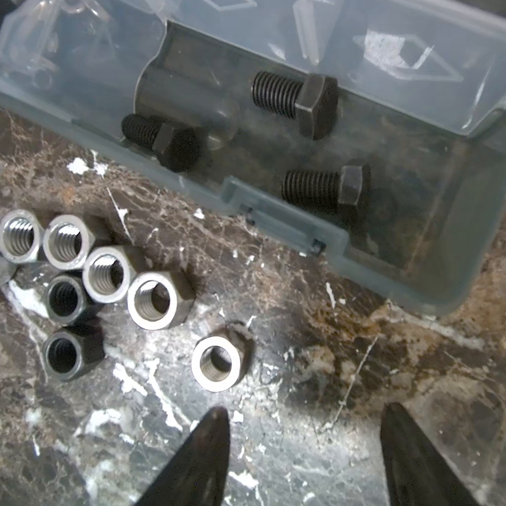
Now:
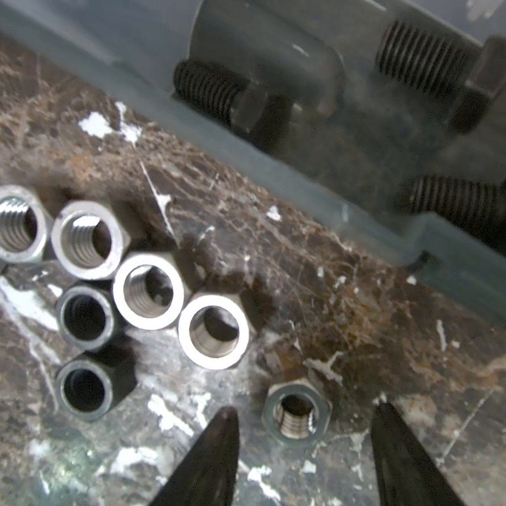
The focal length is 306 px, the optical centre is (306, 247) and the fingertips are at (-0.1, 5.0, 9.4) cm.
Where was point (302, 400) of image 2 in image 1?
[224, 354]
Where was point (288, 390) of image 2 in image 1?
[209, 343]
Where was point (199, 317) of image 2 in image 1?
[144, 292]
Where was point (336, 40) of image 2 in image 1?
[233, 90]
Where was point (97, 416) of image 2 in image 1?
[70, 376]
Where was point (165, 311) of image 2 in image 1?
[118, 288]
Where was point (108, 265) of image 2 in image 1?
[79, 258]
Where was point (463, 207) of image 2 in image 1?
[312, 189]
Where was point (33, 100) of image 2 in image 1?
[38, 155]
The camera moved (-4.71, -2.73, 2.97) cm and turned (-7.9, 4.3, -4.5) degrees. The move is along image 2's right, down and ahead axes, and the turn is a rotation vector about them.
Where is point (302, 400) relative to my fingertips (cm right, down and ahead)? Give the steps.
Same point in image 1: (224, 354)
Lens distortion: small
With the camera's turn undone = (224, 354) rotated by (7.9, -4.3, 4.5) degrees = (196, 303)
Shift in x = 196 − 302 = -106 px
Pixels from centre = 196 − 306 = -110 px
Depth = (focal length × move right − pixels from centre × move ahead) / shift = (306 × (-4.71) − (-110) × 2.97) / (-106) = (-1441.26 − (-326.7)) / (-106) = -1114.56 / (-106) = 10.5 cm
Right of the camera ≈ -0.1 cm
Down from the camera ≈ 4.9 cm
From the fingertips = (right, down, depth) − fingertips = (-0.1, 4.9, 10.5) − (-0.1, 5.0, 9.4) = (0.0, -0.1, 1.1) cm
Would closing now pinch that exact spot? maybe
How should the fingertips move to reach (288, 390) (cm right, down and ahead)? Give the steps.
Same point in image 1: (209, 343)
Lens distortion: small
With the camera's turn undone = (209, 343) rotated by (7.9, -4.3, 4.5) degrees = (181, 292)
Shift in x = 181 − 288 = -107 px
Pixels from centre = 181 − 306 = -125 px
Depth = (focal length × move right − pixels from centre × move ahead) / shift = (306 × (-4.71) − (-125) × 2.97) / (-107) = (-1441.26 − (-371.25)) / (-107) = -1070.01 / (-107) = 10.0 cm
Right of the camera ≈ -0.6 cm
Down from the camera ≈ 4.4 cm
From the fingertips = (right, down, depth) − fingertips = (-0.6, 4.4, 10.0) − (-0.1, 5.0, 9.4) = (-0.5, -0.6, 0.6) cm
Would closing now pinch that exact spot? maybe
